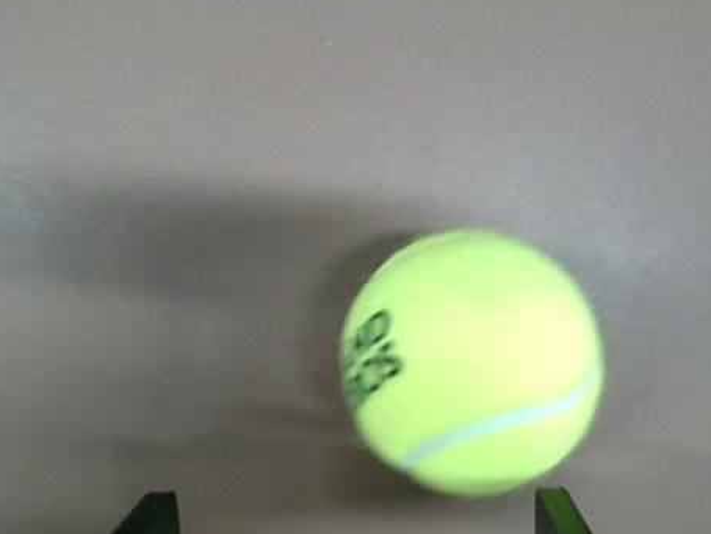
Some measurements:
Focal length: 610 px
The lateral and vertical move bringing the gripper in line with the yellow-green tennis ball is 2.7 cm to the right and 4.8 cm up.
